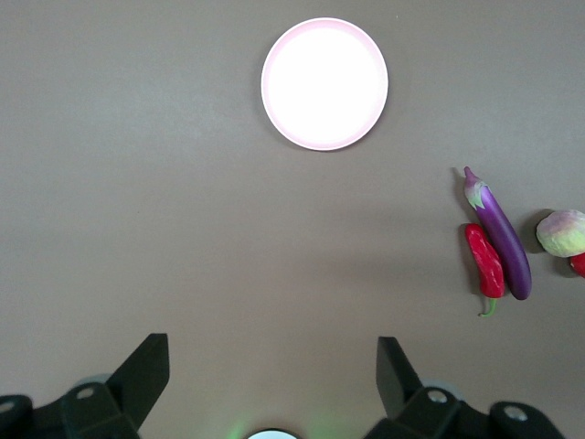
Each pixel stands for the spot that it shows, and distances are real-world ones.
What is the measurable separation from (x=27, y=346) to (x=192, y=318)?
0.325m

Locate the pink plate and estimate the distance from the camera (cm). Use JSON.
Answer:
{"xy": [324, 84], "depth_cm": 56.9}

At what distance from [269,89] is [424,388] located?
53.0 centimetres

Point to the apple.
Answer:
[579, 265]

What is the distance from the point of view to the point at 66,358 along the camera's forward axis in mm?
674

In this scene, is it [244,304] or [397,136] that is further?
[244,304]

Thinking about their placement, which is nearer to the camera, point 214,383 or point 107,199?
point 107,199

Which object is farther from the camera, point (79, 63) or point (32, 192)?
point (32, 192)

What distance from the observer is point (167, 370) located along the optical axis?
0.513 ft

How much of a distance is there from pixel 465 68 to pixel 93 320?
0.789m

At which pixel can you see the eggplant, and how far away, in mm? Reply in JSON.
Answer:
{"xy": [500, 236], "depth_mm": 582}

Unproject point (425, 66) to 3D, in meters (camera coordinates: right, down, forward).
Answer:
(0.210, -0.254, 0.568)

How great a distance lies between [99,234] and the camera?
0.628 meters

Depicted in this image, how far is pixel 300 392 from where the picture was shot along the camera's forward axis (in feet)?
2.229

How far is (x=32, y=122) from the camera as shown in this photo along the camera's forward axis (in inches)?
23.37

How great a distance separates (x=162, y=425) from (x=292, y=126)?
24.78 inches

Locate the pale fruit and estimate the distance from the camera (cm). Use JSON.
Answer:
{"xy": [560, 232], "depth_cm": 55.9}

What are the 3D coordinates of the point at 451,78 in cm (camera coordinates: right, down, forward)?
(25.3, -23.6, 57.1)

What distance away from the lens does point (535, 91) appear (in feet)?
1.882

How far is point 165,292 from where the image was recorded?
2.120 feet

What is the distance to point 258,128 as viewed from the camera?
589 mm
